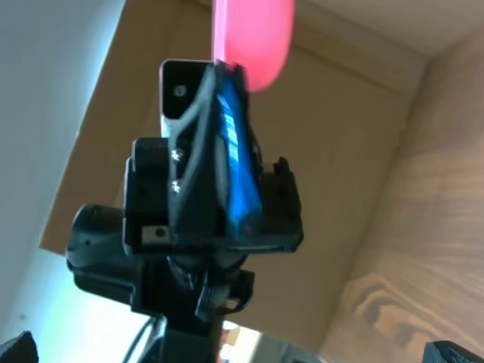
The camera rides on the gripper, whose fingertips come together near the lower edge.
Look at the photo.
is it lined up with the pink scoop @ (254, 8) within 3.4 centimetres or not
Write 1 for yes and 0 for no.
0
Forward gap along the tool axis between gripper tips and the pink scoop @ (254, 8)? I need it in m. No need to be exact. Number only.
0.13
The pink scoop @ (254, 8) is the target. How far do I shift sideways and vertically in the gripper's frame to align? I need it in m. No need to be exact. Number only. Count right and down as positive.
[0.01, -0.08]
